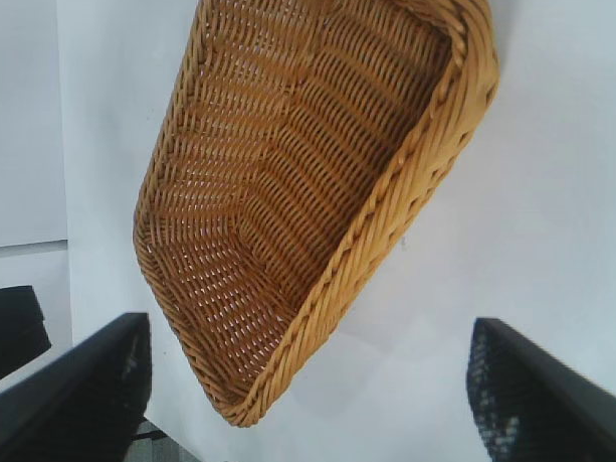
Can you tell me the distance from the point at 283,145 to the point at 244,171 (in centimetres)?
3.9

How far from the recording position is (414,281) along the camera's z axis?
1.029ft

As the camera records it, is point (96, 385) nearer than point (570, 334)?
Yes

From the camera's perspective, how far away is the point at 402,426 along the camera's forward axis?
0.33 metres

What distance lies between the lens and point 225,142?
0.37m

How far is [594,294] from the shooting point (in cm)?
24.6

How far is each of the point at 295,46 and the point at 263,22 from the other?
2.9cm

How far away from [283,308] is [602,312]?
206 millimetres

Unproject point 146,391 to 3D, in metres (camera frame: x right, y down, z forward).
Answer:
(-0.037, 0.036, 0.119)

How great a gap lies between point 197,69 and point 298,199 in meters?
0.11

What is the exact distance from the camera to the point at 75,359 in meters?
0.09

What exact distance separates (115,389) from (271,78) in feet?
0.94

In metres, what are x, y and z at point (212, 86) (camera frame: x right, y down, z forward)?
(-0.063, -0.095, 0.337)

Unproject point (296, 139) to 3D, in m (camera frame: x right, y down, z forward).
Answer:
(-0.008, -0.066, 0.370)

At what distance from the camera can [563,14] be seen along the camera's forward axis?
248 millimetres

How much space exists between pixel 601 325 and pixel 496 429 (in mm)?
168

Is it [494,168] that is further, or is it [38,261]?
[38,261]

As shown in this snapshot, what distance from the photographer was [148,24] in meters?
0.51

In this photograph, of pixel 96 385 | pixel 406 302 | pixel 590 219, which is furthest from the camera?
pixel 406 302

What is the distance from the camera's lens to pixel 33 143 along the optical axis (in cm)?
67.9

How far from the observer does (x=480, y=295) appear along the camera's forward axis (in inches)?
11.21

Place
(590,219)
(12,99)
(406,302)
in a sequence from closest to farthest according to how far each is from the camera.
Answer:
(590,219) → (406,302) → (12,99)

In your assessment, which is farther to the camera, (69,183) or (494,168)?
(69,183)
